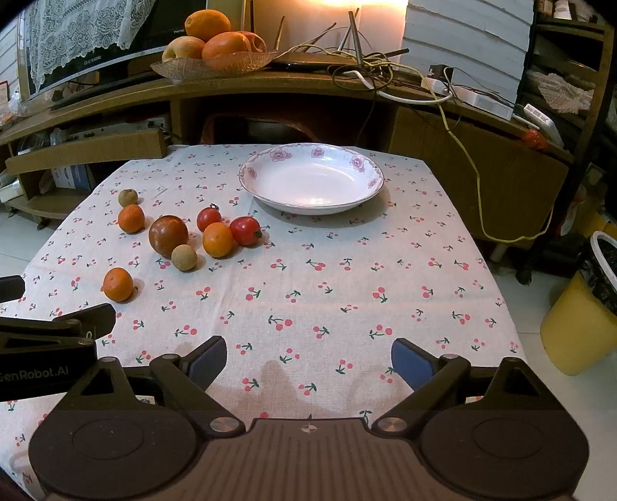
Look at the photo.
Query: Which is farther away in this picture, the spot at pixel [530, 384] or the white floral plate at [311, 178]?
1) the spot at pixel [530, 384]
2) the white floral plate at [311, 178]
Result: 2
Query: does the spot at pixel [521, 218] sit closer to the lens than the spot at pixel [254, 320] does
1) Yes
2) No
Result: 2
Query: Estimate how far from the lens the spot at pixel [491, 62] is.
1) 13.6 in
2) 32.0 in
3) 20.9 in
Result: 3
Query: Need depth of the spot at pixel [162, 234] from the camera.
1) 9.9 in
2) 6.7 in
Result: 1
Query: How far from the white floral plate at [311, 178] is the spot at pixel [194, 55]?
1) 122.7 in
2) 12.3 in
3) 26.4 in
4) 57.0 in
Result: 2
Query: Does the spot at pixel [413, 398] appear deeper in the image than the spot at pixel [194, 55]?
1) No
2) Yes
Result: 1
